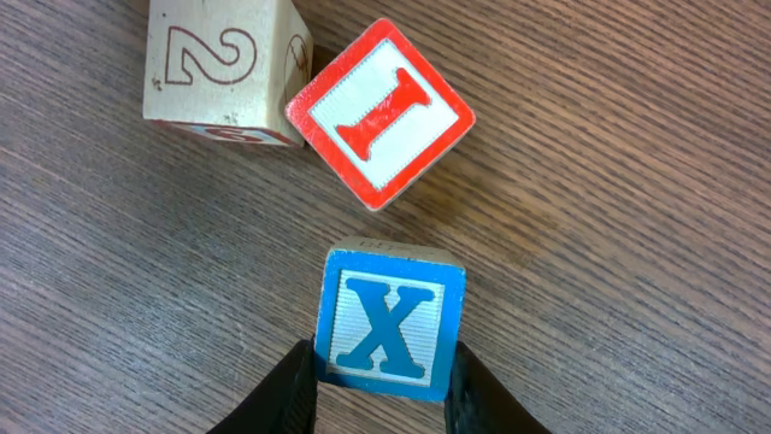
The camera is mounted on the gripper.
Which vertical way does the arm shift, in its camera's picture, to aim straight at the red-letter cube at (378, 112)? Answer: up
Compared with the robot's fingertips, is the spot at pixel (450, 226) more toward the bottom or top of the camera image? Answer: top
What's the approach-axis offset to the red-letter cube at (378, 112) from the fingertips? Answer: 1.1 cm
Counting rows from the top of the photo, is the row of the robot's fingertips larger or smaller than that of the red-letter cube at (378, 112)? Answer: larger
